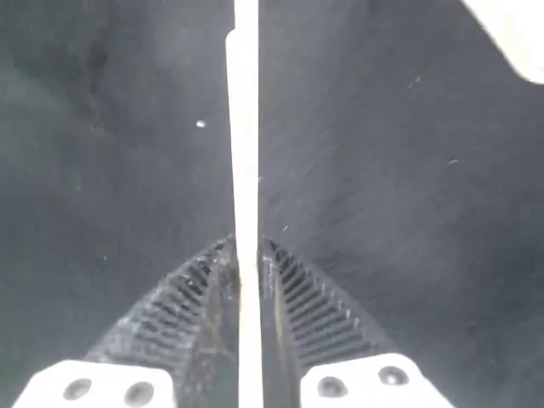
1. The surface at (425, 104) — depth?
~0.177 meters.
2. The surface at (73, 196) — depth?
~0.172 meters.
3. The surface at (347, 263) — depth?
~0.177 meters.
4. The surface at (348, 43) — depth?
~0.175 meters.
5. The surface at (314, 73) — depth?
~0.174 meters.
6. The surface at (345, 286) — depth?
~0.177 meters.
